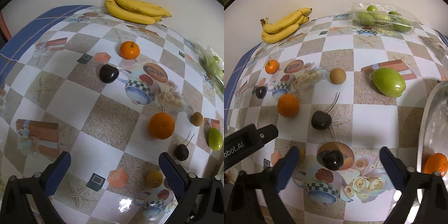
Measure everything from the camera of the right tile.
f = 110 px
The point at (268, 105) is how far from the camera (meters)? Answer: roughly 0.193 meters
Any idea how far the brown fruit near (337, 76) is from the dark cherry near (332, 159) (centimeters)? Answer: roughly 11.5 centimeters
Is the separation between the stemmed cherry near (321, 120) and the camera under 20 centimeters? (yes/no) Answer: yes
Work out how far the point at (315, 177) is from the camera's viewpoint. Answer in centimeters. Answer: roughly 12.9 centimeters
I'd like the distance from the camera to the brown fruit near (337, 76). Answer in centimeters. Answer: roughly 15.1 centimeters
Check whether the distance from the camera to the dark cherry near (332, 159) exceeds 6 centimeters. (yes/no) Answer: yes
